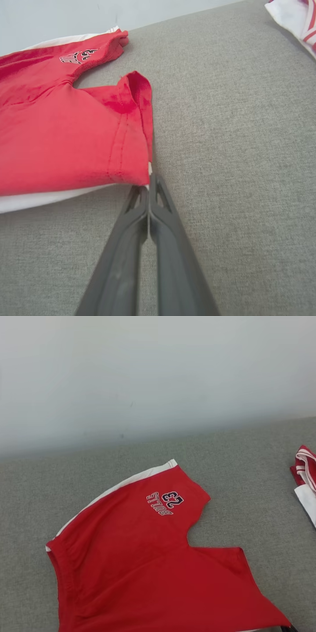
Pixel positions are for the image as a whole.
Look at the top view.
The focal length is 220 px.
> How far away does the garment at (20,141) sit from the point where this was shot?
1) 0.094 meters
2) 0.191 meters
2
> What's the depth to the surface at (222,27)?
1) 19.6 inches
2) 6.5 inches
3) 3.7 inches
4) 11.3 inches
4
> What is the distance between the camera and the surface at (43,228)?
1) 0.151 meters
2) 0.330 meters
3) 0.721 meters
1
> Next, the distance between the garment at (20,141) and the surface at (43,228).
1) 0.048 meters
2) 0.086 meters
2
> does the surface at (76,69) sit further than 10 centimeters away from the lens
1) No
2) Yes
2
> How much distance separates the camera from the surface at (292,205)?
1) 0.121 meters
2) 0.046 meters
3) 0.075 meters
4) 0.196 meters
1
